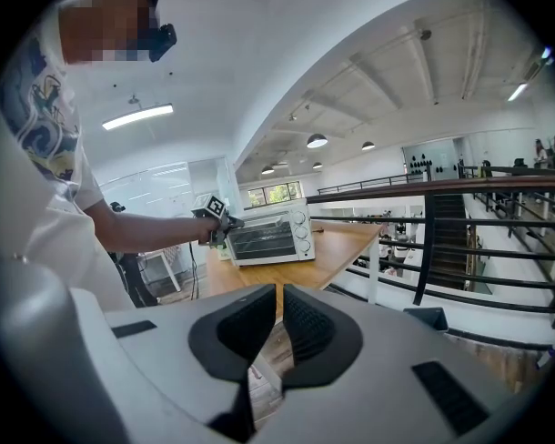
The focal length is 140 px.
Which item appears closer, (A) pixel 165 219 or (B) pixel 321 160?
(A) pixel 165 219

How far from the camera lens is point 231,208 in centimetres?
368.0

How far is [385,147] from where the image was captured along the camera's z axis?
13.153 feet

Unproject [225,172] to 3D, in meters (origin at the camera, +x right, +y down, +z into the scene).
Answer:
(-1.377, -1.288, 3.356)

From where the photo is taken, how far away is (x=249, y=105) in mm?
1952

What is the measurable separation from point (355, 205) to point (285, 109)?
3981mm

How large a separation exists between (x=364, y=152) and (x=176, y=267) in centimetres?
742.4

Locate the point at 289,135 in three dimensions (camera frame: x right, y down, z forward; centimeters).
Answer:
(41.7, -308.3, 434.6)

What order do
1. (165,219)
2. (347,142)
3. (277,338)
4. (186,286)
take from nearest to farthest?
(165,219), (277,338), (186,286), (347,142)

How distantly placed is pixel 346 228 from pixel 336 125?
497.6cm

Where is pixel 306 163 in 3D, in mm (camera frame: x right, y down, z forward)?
(1347, -2780, 6084)

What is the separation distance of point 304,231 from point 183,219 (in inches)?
17.42

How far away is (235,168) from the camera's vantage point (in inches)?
139.21

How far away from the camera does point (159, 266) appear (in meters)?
2.493

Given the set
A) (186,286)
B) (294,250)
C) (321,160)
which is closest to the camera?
(294,250)

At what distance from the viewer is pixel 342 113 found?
11.021 feet

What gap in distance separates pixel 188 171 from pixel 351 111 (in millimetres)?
5059

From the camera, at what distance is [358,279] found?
125.5 cm

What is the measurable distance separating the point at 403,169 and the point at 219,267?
6339 mm

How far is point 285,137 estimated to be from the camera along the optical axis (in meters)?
4.485

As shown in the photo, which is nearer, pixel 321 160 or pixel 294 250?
pixel 294 250

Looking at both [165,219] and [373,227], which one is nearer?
[165,219]

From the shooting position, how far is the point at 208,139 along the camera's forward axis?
291.8 cm
